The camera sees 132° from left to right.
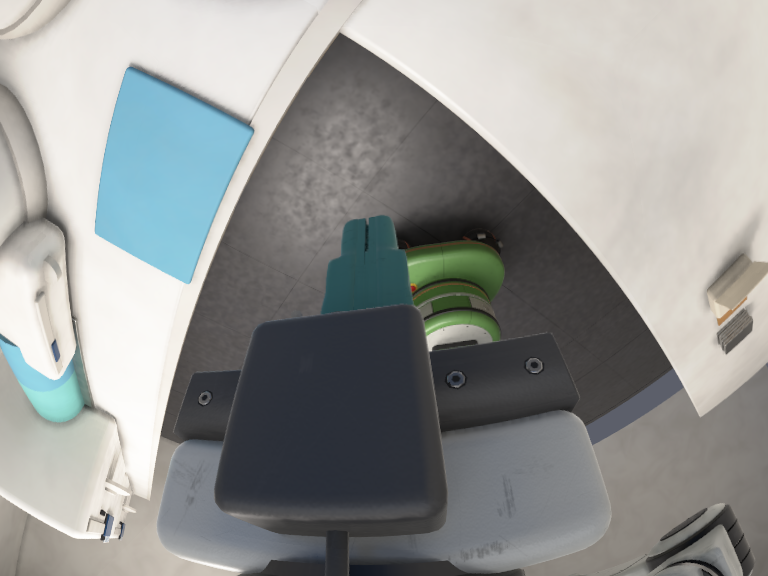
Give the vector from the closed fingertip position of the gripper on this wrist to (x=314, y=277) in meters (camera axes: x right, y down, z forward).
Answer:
(-0.347, -0.032, 1.510)

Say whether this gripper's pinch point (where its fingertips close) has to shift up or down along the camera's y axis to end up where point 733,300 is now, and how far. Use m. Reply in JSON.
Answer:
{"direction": "down", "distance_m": 0.049}

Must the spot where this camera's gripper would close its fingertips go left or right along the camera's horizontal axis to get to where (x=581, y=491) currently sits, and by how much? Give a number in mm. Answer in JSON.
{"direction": "right", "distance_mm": 40}

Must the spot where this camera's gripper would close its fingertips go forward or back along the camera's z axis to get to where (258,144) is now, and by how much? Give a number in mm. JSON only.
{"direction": "forward", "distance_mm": 210}

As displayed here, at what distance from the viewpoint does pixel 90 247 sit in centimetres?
44.6

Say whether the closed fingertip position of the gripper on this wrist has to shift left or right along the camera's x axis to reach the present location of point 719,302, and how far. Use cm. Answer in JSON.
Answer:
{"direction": "right", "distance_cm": 79.8}

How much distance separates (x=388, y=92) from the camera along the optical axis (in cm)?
109.5

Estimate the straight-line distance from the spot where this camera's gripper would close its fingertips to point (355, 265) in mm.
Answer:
39

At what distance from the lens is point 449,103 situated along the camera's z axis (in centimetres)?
34.8

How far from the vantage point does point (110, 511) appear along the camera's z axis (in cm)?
105.9

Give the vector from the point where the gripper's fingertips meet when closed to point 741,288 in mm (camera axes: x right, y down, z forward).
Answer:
(808, 23, 282)

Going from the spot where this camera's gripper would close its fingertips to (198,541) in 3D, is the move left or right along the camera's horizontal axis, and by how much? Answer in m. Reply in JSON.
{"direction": "left", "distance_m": 0.031}

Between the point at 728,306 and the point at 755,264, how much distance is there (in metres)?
0.162

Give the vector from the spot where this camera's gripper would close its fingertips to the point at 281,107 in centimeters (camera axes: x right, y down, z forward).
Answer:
(-11.4, -18.9, 18.2)

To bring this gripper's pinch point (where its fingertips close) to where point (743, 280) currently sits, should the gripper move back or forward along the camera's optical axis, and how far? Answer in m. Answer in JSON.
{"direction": "forward", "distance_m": 0.294}

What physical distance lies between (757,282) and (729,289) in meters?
0.120

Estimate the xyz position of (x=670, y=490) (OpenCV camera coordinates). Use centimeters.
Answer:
(362.0, 255.9, 253.9)

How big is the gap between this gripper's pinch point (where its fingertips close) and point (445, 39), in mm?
299

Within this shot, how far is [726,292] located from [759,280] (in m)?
0.128

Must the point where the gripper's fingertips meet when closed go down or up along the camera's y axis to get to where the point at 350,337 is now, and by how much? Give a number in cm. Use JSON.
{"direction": "down", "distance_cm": 2.9}
